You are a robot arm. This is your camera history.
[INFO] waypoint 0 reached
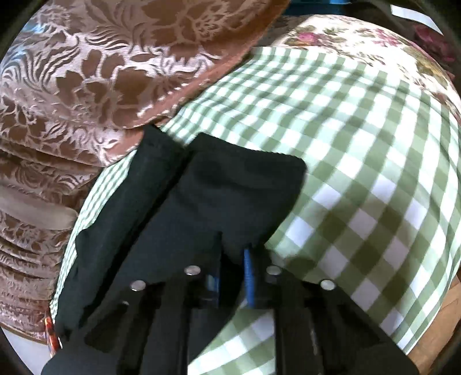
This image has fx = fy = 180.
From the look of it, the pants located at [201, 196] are 0.147 m from the camera.
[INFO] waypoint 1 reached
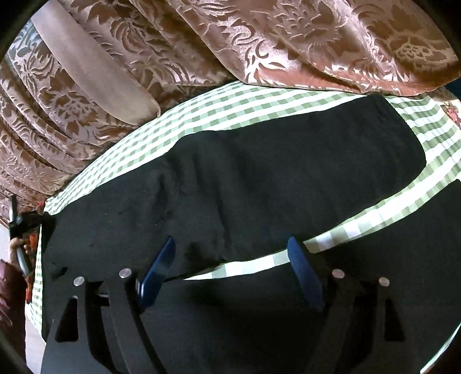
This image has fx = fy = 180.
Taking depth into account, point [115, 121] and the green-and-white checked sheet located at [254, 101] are 0.333 m apart.
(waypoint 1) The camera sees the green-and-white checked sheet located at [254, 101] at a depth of 0.268 m.
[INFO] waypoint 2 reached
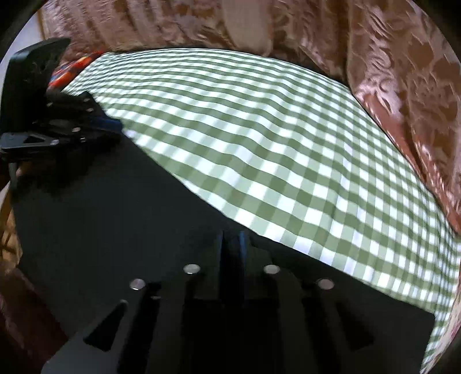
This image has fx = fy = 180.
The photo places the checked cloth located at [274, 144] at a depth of 0.187 m.
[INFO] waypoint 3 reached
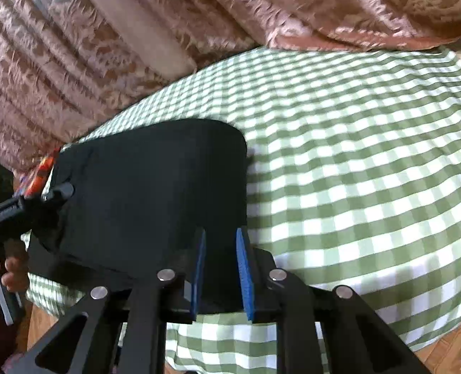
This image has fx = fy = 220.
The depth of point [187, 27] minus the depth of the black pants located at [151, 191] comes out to 0.216 m.
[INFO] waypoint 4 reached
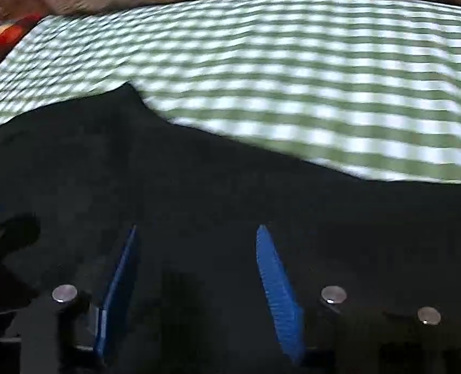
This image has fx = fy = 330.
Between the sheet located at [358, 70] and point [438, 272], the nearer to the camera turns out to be point [438, 272].
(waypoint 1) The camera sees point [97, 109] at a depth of 0.291 m.
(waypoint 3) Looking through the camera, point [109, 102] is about 0.567 m away.
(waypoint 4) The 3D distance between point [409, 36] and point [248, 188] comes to 0.275 m.
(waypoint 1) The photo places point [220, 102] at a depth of 0.290 m.
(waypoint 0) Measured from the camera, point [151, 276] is 0.138 m away.
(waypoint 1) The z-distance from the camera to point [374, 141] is 0.153 m.
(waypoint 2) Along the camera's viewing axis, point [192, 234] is 0.131 m out.
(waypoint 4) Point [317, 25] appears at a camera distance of 0.347 m.
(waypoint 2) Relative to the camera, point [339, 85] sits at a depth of 0.255 m.
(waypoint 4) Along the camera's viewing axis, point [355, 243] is 0.159 m out.
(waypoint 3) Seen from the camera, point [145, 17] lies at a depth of 0.349 m.
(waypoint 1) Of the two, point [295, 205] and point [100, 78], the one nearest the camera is point [295, 205].
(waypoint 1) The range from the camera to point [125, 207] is 0.211 m.
